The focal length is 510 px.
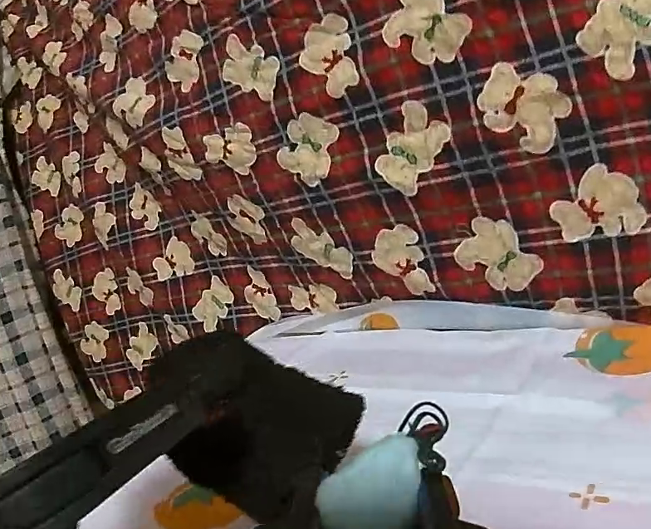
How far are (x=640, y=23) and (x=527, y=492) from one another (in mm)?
323

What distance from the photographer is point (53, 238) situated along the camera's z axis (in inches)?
33.26

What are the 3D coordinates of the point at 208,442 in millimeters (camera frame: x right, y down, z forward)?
(-51, 73, 202)

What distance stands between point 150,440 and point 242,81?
17.53 inches

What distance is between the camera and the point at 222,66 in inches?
20.16

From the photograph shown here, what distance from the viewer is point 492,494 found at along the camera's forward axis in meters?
0.241

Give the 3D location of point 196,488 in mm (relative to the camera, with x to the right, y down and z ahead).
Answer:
(-93, 153, 323)

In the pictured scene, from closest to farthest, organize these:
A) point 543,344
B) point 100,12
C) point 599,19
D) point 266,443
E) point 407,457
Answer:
point 407,457
point 266,443
point 599,19
point 543,344
point 100,12

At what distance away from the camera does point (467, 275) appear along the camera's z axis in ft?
1.467

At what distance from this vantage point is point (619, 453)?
0.779 ft

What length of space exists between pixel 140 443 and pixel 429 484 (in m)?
0.078

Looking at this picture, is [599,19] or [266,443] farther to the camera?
[599,19]

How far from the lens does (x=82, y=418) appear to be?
875 millimetres

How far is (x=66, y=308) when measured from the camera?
0.857m

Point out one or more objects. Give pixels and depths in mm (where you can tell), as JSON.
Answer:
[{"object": "black key-ring clip", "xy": [428, 437]}, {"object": "pale blue plush toy", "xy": [371, 528], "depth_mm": 97}, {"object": "black cloth", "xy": [270, 437], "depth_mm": 194}]

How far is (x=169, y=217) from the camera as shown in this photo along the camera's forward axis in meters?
0.722

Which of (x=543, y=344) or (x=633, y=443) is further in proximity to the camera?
(x=543, y=344)

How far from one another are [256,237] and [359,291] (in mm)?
143
